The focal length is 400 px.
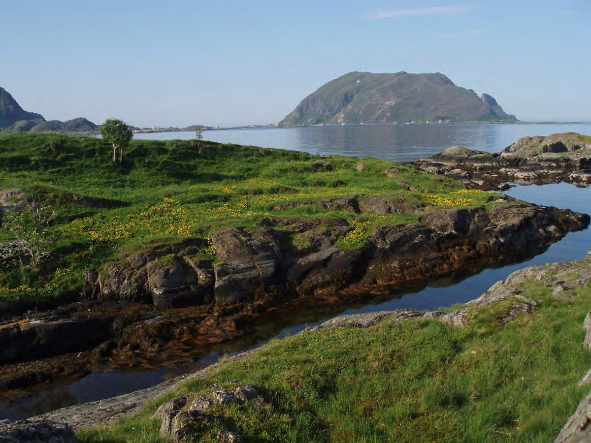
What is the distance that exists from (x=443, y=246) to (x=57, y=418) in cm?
3341

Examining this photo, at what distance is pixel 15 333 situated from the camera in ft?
75.9

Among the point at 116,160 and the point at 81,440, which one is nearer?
the point at 81,440

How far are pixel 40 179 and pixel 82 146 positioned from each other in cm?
1134

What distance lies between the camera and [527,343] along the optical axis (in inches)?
531

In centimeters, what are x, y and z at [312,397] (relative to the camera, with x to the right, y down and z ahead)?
(48, 501, 1141)

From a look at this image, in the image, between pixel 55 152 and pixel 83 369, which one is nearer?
pixel 83 369

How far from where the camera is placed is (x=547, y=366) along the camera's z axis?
11.9m

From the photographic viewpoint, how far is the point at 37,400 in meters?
19.5

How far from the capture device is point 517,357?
12594 millimetres

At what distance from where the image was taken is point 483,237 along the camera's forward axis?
41.3 meters

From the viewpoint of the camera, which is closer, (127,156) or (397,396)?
(397,396)

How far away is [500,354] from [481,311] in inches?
153

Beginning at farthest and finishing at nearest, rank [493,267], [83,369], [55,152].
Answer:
[55,152], [493,267], [83,369]

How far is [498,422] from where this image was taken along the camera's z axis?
31.5 ft

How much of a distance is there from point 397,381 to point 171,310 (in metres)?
19.7

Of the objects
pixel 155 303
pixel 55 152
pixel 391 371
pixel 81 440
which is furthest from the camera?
pixel 55 152

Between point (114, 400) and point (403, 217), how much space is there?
99.0ft

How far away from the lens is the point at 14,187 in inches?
1567

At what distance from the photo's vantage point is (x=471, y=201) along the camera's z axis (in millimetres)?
47125

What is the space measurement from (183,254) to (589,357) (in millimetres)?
26127

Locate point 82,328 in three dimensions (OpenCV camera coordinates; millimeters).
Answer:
(-13169, 6592, 24781)

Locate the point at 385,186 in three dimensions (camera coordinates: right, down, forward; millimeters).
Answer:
(11992, -4607, 53188)
